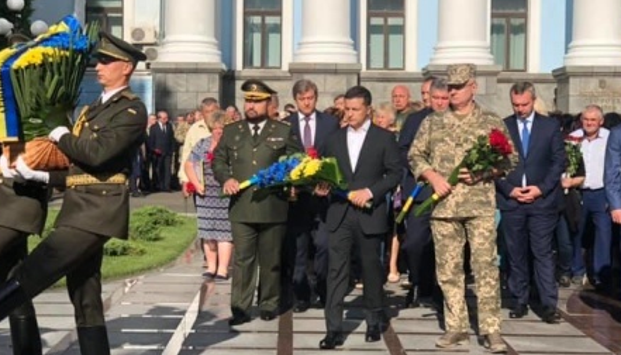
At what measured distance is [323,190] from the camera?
9.07 m

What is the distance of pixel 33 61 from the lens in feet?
20.8

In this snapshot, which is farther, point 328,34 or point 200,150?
point 328,34

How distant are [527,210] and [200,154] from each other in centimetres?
385

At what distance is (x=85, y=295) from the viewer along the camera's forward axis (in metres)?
6.51

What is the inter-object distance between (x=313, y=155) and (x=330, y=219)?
557 mm

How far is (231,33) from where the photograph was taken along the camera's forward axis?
33945 mm

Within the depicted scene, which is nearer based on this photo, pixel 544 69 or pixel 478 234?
pixel 478 234

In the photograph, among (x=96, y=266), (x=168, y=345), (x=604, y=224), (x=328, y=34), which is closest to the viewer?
(x=96, y=266)

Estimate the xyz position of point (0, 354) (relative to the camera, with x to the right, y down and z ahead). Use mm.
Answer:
(-2129, 1215, 7951)

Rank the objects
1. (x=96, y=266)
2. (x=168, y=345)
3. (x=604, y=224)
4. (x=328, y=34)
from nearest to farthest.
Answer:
(x=96, y=266), (x=168, y=345), (x=604, y=224), (x=328, y=34)

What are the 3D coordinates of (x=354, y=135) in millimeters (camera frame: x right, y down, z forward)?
(348, -331, 9291)

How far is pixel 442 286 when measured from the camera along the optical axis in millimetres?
8745

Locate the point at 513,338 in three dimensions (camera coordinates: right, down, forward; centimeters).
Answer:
(158, 126, 911)

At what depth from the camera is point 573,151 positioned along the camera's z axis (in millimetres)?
12293

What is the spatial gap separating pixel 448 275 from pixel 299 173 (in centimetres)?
142

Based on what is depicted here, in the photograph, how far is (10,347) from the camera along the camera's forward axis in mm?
8197

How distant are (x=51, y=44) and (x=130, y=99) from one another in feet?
1.73

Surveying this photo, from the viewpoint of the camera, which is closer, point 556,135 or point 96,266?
point 96,266

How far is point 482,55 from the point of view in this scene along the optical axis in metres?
31.0

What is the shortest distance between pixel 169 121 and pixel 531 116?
18.1 m

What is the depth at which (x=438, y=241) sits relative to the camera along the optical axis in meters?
8.78

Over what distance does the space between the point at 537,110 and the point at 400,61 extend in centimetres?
2335
